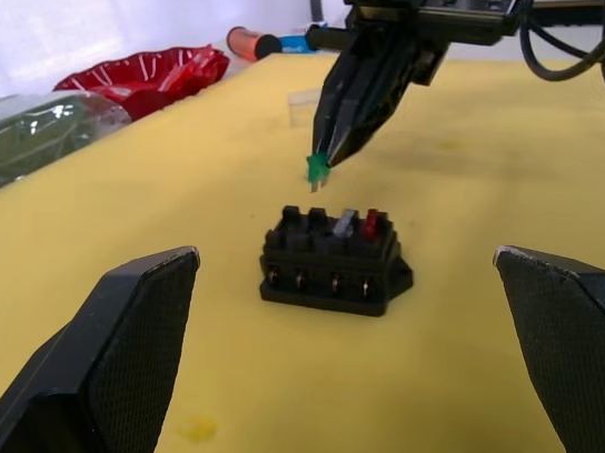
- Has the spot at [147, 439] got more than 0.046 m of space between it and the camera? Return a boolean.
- True
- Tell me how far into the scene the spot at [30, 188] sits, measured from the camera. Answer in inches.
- Estimated at 15.4 in.
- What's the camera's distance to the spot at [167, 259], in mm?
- Roughly 86 mm.
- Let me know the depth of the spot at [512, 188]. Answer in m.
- Depth: 0.274 m.
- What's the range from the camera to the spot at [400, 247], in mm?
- Roughly 243 mm.
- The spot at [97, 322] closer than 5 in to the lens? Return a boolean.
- True
